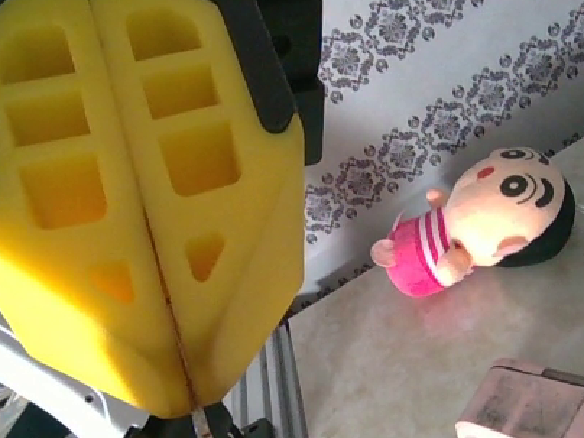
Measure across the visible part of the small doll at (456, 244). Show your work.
Real size ≈ 17.3 cm
Opposite edges: (393, 282), (564, 180)
Size in the image = √((564 - 393)² + (282 - 180)²) = 199 px
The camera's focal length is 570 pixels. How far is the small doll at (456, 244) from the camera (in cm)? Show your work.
Distance from the camera = focal length × real size / size in the image = 570 × 17.3 / 199 = 49.6 cm
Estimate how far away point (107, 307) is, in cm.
7.1
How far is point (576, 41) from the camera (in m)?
0.63
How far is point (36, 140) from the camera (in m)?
0.08
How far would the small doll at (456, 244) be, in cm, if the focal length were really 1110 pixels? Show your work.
Distance from the camera = focal length × real size / size in the image = 1110 × 17.3 / 199 = 96.5 cm
